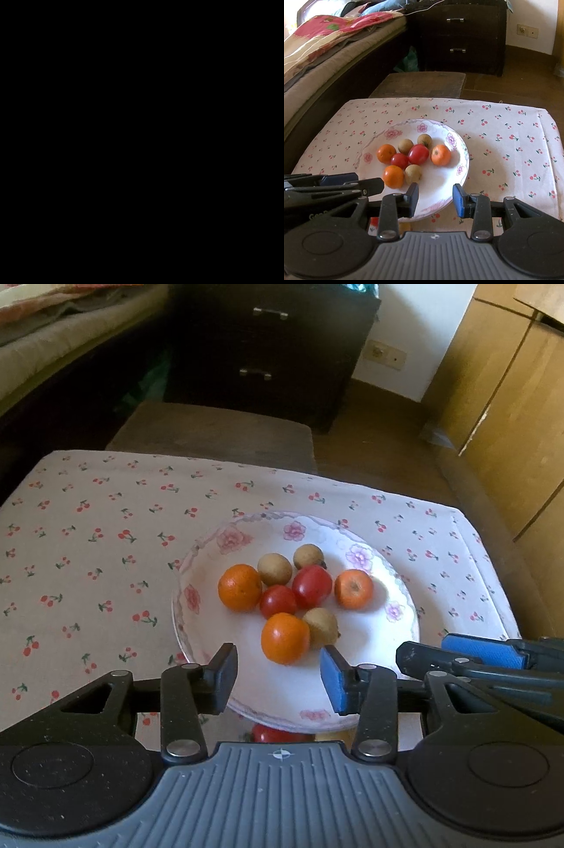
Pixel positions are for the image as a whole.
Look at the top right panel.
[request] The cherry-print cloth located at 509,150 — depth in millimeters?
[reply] 251 millimetres.
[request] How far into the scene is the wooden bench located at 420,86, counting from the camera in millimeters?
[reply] 447 millimetres.
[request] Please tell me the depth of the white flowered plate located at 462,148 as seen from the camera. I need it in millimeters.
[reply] 238 millimetres.
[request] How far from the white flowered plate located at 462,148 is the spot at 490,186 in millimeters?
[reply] 72 millimetres.
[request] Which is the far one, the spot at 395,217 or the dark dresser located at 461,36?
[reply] The dark dresser located at 461,36.
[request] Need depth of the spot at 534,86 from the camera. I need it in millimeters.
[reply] 779 millimetres.
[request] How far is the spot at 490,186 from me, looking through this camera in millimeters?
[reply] 218 millimetres.
